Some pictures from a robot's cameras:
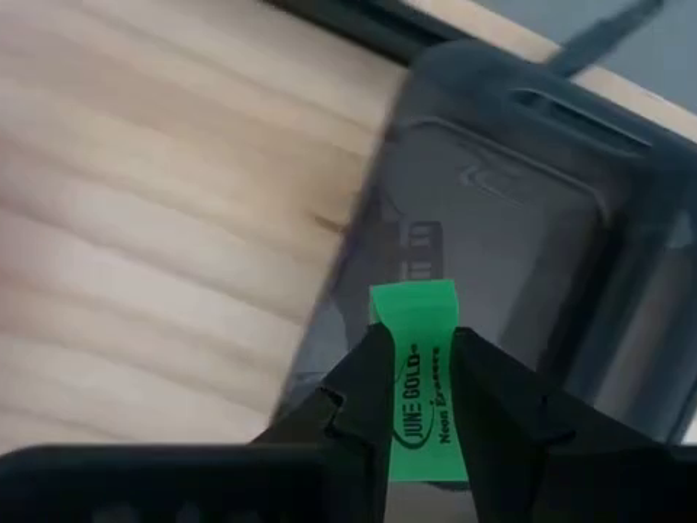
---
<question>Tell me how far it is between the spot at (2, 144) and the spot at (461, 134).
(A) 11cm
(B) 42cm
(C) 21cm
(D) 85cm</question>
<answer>(C) 21cm</answer>
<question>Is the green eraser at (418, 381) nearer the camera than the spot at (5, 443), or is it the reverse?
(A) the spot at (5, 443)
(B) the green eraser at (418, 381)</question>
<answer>(B) the green eraser at (418, 381)</answer>
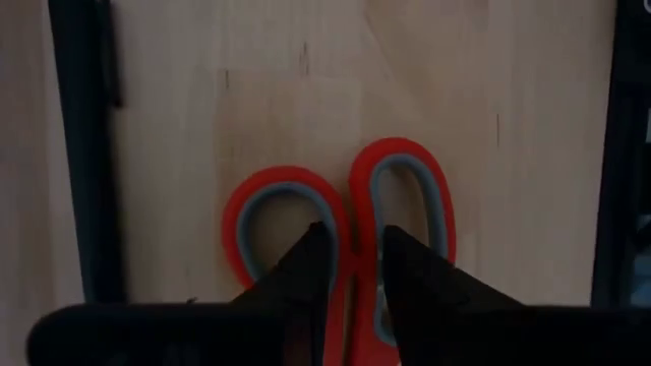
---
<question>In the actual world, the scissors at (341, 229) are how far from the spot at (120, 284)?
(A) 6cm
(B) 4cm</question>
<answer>(A) 6cm</answer>
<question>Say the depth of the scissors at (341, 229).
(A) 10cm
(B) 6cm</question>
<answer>(A) 10cm</answer>
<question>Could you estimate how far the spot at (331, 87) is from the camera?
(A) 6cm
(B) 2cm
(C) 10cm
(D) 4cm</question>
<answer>(C) 10cm</answer>
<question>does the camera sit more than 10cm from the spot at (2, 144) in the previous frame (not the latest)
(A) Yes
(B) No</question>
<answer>(A) Yes</answer>
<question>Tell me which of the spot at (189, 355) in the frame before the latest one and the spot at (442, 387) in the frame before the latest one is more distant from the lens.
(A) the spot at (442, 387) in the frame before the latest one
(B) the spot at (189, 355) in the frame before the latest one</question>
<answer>(B) the spot at (189, 355) in the frame before the latest one</answer>
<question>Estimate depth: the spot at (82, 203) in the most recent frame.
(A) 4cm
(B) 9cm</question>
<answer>(B) 9cm</answer>
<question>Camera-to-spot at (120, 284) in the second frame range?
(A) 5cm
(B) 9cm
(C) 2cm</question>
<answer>(B) 9cm</answer>
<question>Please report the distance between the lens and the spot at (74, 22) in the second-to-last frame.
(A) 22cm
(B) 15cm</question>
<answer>(A) 22cm</answer>
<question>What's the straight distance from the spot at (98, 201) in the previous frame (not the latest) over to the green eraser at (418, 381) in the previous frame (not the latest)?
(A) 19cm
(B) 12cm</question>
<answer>(A) 19cm</answer>
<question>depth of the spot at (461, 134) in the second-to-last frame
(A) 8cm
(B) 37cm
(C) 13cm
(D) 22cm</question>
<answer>(D) 22cm</answer>
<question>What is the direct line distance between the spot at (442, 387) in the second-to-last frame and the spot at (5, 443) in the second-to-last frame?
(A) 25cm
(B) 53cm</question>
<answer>(A) 25cm</answer>
